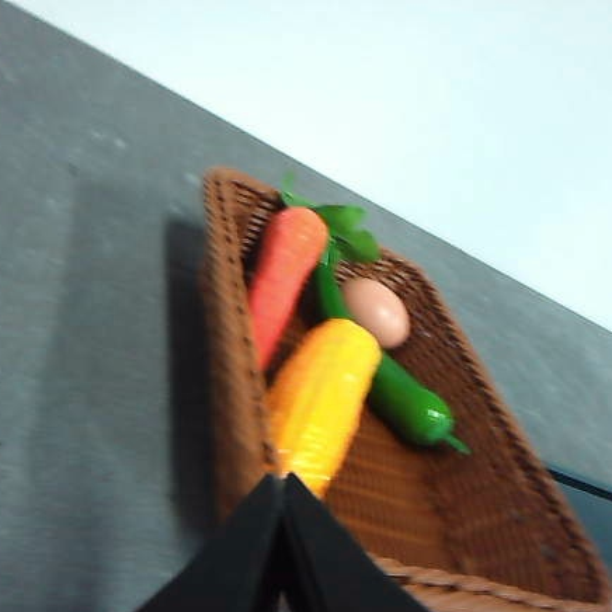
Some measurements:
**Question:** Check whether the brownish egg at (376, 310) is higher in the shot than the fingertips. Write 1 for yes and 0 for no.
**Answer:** 1.

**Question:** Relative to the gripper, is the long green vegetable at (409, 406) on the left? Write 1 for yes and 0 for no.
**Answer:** 0

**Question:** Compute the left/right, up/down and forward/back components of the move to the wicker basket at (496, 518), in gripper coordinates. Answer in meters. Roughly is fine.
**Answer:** 0.11m right, 0.14m down, 0.18m forward.

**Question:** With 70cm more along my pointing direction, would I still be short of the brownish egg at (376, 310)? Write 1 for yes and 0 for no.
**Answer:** 0

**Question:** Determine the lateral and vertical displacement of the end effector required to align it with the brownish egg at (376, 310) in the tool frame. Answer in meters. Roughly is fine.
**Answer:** 0.06m right, 0.06m down.

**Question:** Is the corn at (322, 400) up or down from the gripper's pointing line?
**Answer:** Down.

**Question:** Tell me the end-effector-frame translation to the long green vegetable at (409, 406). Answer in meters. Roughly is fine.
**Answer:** 0.07m right, 0.10m down, 0.23m forward.

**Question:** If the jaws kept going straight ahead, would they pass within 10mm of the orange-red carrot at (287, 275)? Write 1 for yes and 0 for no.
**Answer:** 0

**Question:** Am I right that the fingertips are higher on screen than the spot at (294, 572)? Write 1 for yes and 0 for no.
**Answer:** 1.

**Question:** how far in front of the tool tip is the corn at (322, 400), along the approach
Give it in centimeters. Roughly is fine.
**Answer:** Roughly 16cm.

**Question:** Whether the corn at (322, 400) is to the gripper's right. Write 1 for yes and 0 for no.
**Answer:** 1

